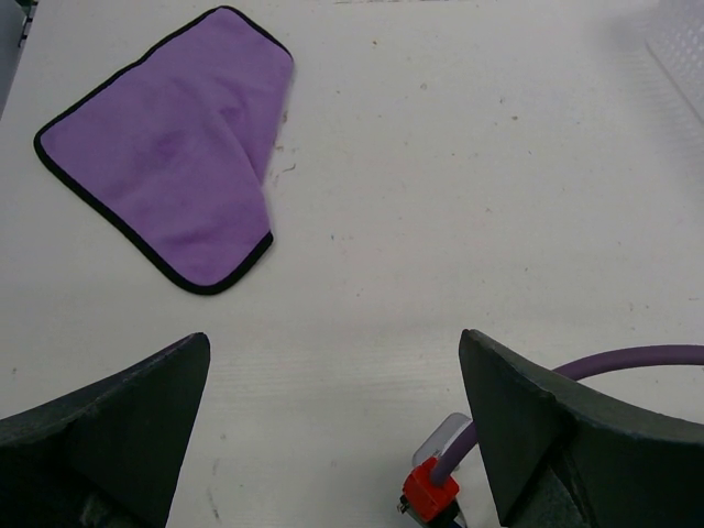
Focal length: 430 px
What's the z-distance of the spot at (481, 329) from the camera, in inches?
~15.2 inches.
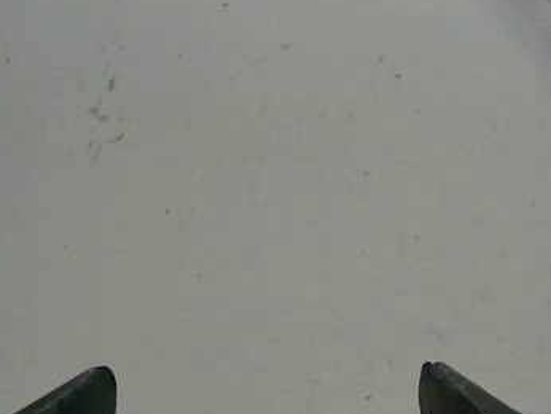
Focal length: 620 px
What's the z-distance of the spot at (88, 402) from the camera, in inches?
~5.0 inches.
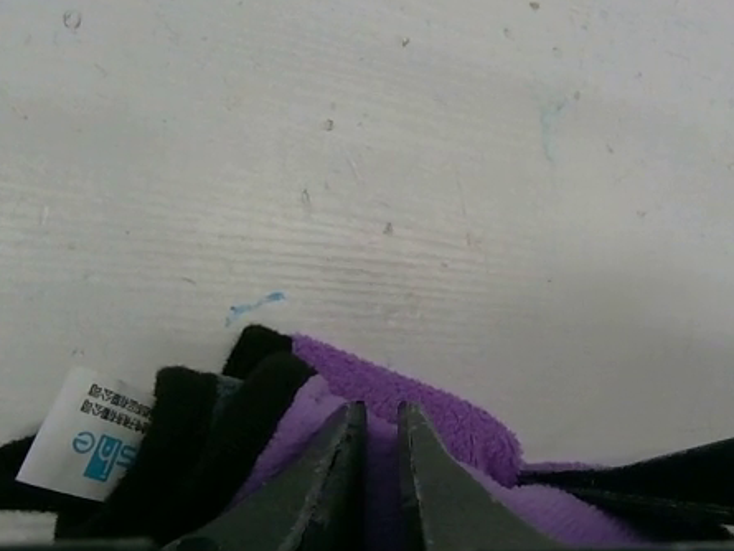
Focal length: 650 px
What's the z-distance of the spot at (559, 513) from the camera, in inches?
~5.4 inches.
